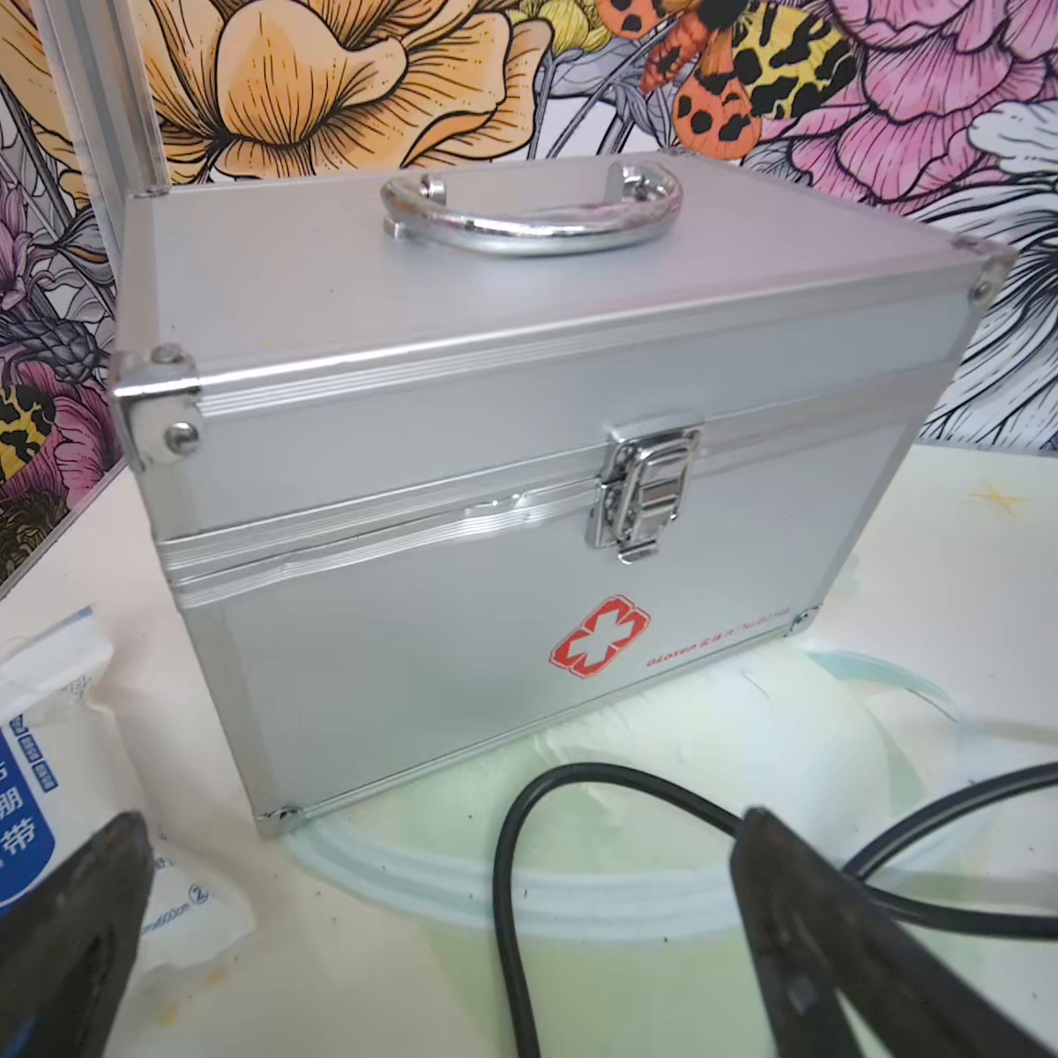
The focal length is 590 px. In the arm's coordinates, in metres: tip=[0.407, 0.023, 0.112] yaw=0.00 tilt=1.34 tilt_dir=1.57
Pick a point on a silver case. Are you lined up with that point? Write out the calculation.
Silver case: at (382, 402)
Spot straight below the gripper: (443, 1031)
Offset right in the picture ≈ -0.015 m
Offset up in the picture ≈ 0.067 m
Picture right, in the arm's axes = (cos(yaw), sin(yaw)) = (cos(0.00), sin(0.00)) = (1.000, 0.000)
Picture up, in the arm's axes = (-sin(yaw), cos(yaw)) = (0.000, 1.000)
Move = offset right × picture right + offset up × picture up = -0.015 × (1.000, 0.000) + 0.067 × (0.000, 1.000) = (-0.015, 0.067) m
New position = tip + move = (0.407, 0.023) + (-0.015, 0.067) = (0.392, 0.090) m
Length of the move = √((-0.015)² + 0.067²) = 0.069 m
Lined up (within 0.02 m)? 0.069 ≥ 0.02, so no
